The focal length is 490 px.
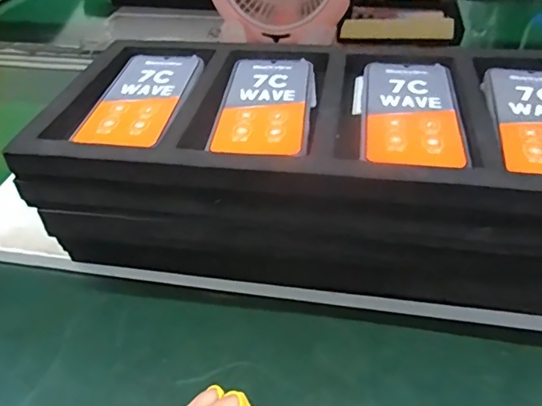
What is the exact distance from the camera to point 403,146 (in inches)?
14.66

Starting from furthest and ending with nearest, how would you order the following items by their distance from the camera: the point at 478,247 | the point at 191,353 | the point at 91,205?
the point at 191,353 → the point at 91,205 → the point at 478,247

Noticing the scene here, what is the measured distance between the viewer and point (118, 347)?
17.34 inches

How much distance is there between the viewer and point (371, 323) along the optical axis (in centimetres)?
44.7

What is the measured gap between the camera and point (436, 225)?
34.7 centimetres

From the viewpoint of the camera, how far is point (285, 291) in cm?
46.8

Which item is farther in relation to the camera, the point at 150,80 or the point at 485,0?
the point at 485,0

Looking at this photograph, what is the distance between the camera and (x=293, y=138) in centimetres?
38.7

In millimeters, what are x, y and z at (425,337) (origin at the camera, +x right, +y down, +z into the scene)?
(136, 119, 438)

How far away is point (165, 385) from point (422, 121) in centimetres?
30.5

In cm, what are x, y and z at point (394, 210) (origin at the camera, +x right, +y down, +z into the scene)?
(8.6, 0.5, 34.4)

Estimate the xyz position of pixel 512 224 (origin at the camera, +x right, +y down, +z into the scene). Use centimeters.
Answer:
(16.2, 1.4, 33.4)

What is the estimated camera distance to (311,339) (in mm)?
432

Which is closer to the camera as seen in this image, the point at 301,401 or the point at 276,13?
the point at 301,401

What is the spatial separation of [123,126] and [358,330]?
270 mm

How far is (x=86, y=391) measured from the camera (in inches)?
16.24

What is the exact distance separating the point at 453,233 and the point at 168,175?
0.21 m

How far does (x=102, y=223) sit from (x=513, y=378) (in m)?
0.36

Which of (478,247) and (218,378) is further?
(218,378)

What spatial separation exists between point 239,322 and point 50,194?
200 mm

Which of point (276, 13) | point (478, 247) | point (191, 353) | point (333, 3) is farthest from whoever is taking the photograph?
point (276, 13)

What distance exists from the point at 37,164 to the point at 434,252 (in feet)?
1.01

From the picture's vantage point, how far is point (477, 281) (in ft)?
1.25
